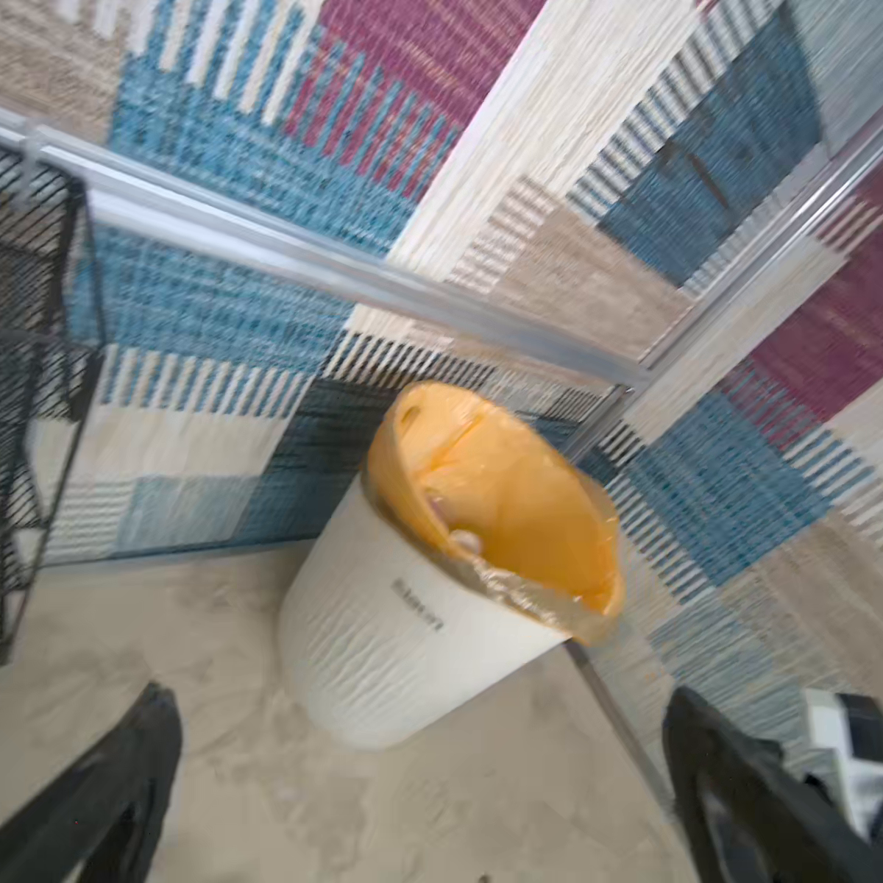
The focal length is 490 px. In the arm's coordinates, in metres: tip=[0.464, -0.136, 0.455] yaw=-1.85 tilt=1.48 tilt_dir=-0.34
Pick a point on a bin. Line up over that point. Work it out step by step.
Bin: at (415, 649)
Spot straight below the gripper: below the picture
Offset right in the picture ≈ 0.141 m
Offset up in the picture ≈ 0.203 m
Picture right, in the arm's axes = (cos(yaw), sin(yaw)) = (cos(-1.85), sin(-1.85)) = (-0.276, -0.961)
Picture up, in the arm's axes = (-sin(yaw), cos(yaw)) = (0.961, -0.276)
Move = offset right × picture right + offset up × picture up = 0.141 × (-0.276, -0.961) + 0.203 × (0.961, -0.276) = (0.156, -0.192) m
Target = tip + move = (0.464, -0.136) + (0.156, -0.192) = (0.620, -0.328) m
Distance to move = √(0.156² + (-0.192)²) = 0.247 m
Already lined up (within 0.02 m)? 0.247 ≥ 0.02, so no
